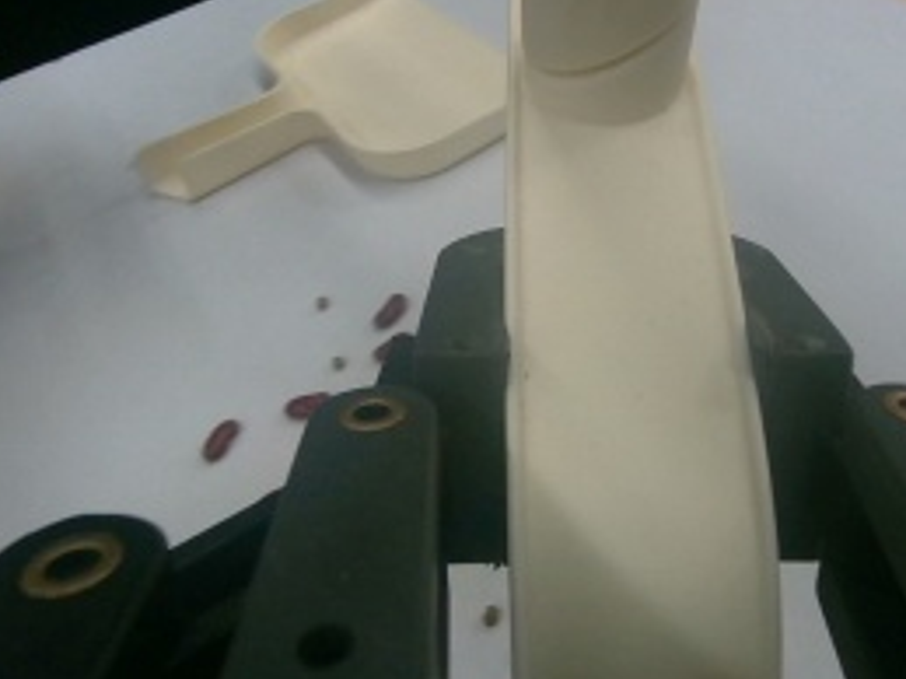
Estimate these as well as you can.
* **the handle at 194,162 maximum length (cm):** 8.1
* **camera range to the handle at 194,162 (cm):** 34.8
